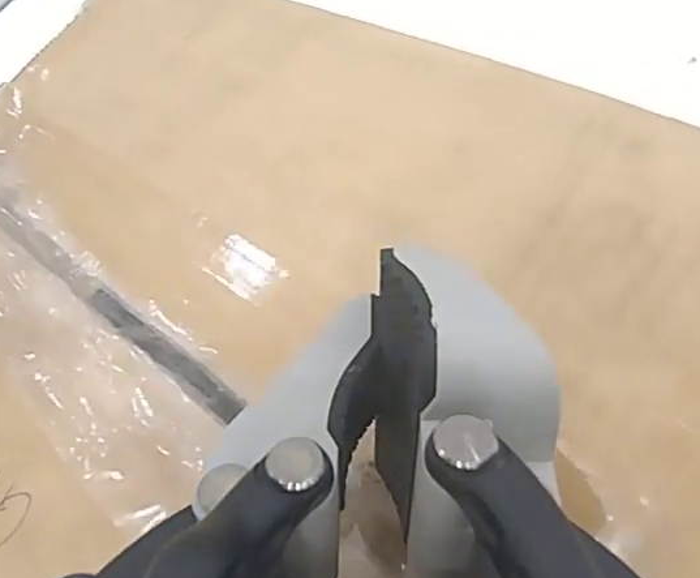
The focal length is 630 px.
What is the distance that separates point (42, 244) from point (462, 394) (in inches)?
6.74

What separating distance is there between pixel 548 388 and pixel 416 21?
40.6 cm

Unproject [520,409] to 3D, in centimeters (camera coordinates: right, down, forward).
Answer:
(2.2, 1.6, 8.3)

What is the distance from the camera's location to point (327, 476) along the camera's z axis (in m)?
0.078

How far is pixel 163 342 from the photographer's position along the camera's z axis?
6.75 inches

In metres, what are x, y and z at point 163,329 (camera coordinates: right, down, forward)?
(-0.052, 0.011, 0.174)

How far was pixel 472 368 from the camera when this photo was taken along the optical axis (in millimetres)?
84

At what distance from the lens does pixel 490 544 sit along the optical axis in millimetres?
71

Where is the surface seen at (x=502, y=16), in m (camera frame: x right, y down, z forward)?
(0.098, -0.181, 0.410)

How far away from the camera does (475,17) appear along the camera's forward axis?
0.419m

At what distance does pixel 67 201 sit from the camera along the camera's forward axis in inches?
8.47

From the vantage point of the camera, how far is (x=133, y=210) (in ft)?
0.656

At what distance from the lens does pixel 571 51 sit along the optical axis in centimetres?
37.6

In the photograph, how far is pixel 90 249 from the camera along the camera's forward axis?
0.197 meters
